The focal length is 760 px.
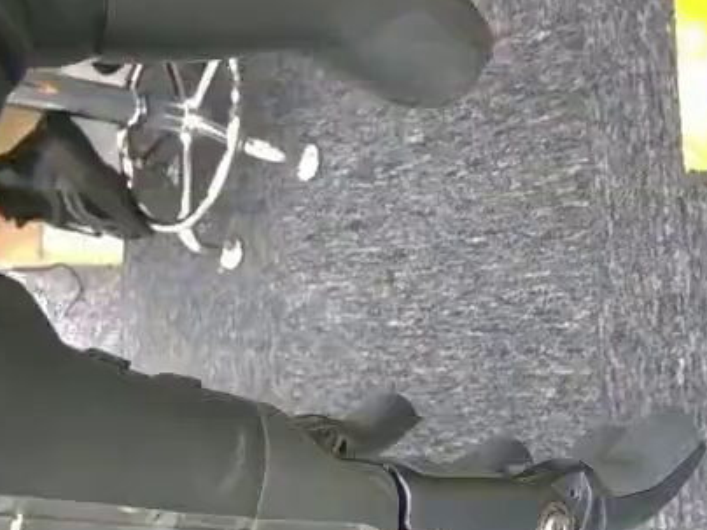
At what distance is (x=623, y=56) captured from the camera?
2.171 ft

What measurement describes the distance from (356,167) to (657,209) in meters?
0.390

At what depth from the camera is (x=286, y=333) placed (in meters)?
0.993

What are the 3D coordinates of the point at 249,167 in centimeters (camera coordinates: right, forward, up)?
(-13.5, 106.1, 13.2)

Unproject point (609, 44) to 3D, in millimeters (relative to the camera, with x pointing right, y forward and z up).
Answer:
(237, 672, 206)

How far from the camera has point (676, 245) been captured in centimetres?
61.8

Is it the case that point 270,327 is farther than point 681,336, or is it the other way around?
point 270,327

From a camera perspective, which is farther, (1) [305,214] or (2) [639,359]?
(1) [305,214]

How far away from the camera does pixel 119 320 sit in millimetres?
1291

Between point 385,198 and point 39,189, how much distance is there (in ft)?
1.477

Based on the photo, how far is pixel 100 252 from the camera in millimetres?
1324

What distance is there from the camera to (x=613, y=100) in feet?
2.193

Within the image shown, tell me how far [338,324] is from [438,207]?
0.660 feet

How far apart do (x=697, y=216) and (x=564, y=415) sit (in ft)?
0.740

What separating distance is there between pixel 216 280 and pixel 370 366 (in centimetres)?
31.5

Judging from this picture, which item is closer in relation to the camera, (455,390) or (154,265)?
(455,390)

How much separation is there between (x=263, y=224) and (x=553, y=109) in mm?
453

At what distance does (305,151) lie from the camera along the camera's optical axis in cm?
98.1

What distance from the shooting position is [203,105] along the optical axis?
1077mm

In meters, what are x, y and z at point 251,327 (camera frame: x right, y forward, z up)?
(-0.130, 1.044, -0.083)

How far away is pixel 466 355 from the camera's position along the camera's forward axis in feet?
2.575
